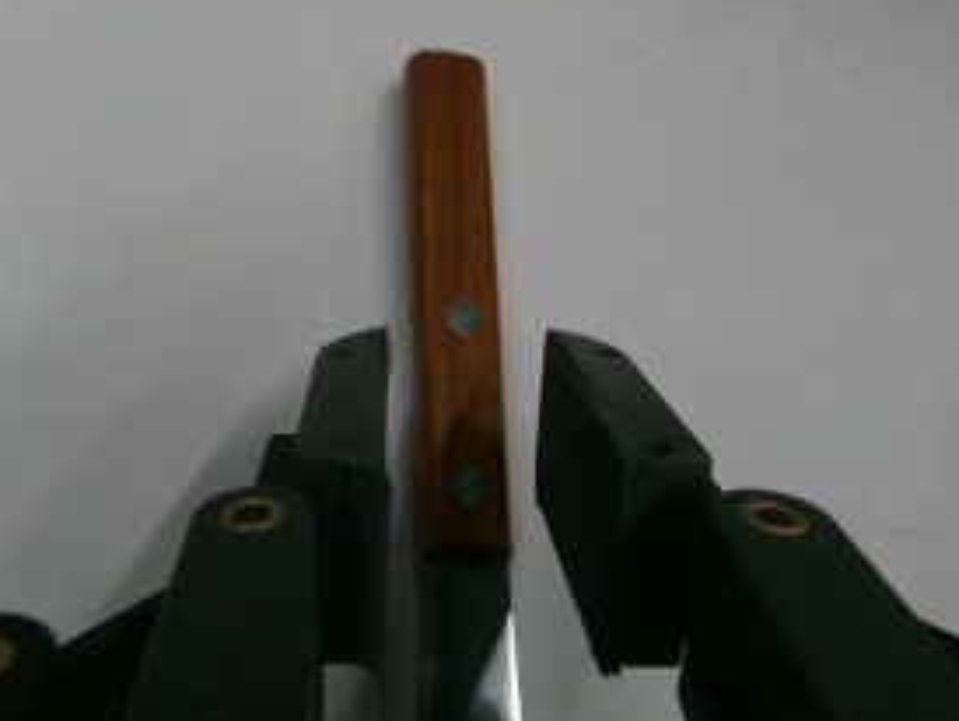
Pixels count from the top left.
(1) Reading the picture downward from its upper edge, which comes last, the knife at pixel (467,656) or the handle at pixel (453,257)?
(A) the knife (B) the handle
Solution: A
(2) Suppose a haze effect is added that grows stronger toward the bottom of the picture; which of the handle at pixel (453,257) or the knife at pixel (467,656) looks hazier?
(A) the handle (B) the knife
Solution: B
